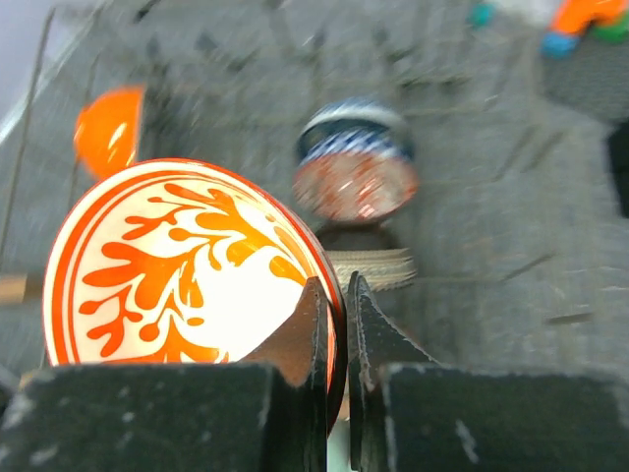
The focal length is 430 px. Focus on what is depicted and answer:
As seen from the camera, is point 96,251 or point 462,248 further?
point 462,248

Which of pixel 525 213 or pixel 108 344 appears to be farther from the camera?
pixel 525 213

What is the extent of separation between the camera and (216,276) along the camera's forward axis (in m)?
0.18

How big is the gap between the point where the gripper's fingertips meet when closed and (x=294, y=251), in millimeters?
20

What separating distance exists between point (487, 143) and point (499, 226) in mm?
105

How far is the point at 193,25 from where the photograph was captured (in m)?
0.61

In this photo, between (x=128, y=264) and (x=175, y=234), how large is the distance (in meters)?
0.02

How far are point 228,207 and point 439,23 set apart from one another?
0.52m

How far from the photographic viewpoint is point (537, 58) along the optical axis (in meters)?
0.51

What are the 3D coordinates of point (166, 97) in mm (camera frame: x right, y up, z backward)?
(-198, 187, -588)

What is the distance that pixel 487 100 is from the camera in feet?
1.68

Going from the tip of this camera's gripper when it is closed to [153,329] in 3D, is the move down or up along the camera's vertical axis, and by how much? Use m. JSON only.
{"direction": "down", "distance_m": 0.022}

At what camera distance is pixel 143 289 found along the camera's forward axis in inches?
7.00

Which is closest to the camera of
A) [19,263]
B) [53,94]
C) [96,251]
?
[96,251]

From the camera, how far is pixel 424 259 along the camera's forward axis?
0.48m

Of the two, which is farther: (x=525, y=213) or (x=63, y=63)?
(x=63, y=63)

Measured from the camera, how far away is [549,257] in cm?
45.4

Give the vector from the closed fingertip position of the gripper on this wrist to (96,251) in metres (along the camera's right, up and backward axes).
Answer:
(-0.089, 0.012, -0.013)

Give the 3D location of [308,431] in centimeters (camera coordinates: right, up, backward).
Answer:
(-0.1, -2.5, -5.4)

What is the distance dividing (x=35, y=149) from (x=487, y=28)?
2.054 feet

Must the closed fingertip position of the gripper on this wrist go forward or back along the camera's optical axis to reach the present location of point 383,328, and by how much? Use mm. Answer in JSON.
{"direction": "back", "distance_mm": 54}

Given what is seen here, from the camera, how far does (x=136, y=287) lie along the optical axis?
0.577ft

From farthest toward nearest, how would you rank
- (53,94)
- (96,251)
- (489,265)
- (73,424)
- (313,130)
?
(53,94) → (489,265) → (313,130) → (96,251) → (73,424)

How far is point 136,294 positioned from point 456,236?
1.255 ft

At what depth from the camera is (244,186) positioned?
0.13 metres

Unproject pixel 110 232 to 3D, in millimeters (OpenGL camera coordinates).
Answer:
(-74, 1, -161)

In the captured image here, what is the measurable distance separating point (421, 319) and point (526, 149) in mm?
239
